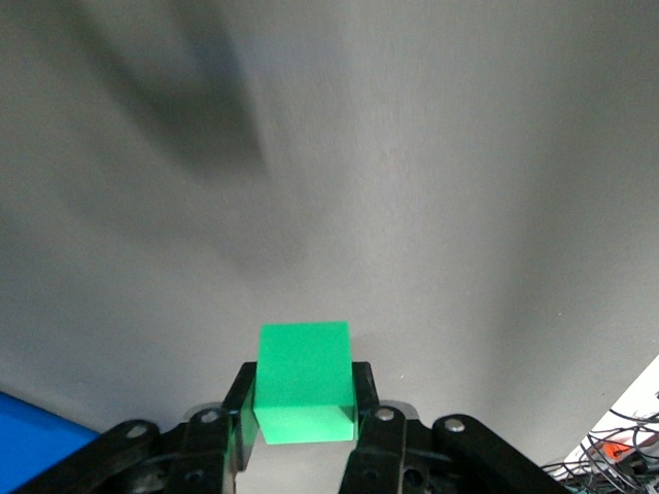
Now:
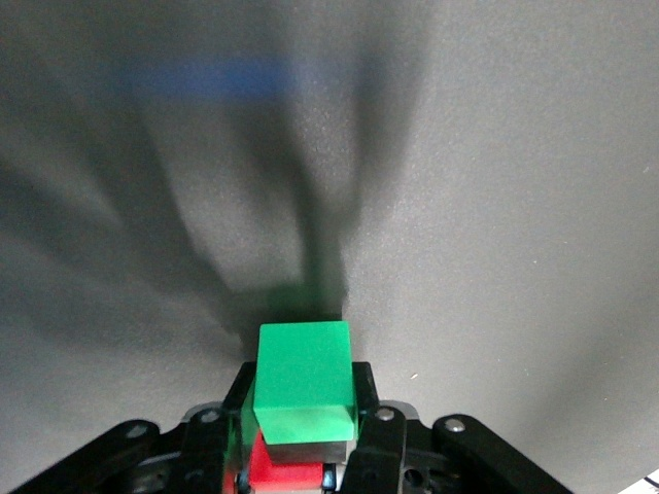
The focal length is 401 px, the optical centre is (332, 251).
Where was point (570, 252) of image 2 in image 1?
[454, 323]
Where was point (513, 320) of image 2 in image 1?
[442, 350]
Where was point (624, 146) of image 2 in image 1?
[452, 292]
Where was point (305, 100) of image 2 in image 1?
[320, 308]
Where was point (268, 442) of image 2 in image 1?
moved
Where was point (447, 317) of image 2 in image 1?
[406, 354]
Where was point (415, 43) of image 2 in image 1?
[353, 290]
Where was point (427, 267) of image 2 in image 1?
[387, 339]
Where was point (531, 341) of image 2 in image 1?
[458, 356]
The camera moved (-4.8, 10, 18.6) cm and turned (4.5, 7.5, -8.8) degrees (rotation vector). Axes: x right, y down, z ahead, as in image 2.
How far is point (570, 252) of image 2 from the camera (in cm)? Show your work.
Same point in image 1: (454, 323)
Lens distortion: small
With the camera's turn undone = (454, 323) rotated by (-4.5, -7.5, 8.8) degrees = (386, 367)
Shift in x = 386 - 570 = -184 px
Pixels from centre = 386 - 332 = 54 px
Depth = (focal length * move right - pixels from centre * move ahead) / shift = (401 * (-4.8) - 54 * 18.6) / (-184) = (-1924.8 - 1004.4) / (-184) = -2929.2 / (-184) = 15.9 cm
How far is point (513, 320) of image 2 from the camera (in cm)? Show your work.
Same point in image 1: (442, 350)
Lens distortion: small
With the camera's turn undone = (442, 350) rotated by (-4.5, -7.5, 8.8) degrees = (371, 393)
Shift in x = 371 - 513 = -142 px
Pixels from centre = 371 - 332 = 39 px
Depth = (focal length * move right - pixels from centre * move ahead) / shift = (401 * (-4.8) - 39 * 18.6) / (-142) = (-1924.8 - 725.4) / (-142) = -2650.2 / (-142) = 18.7 cm
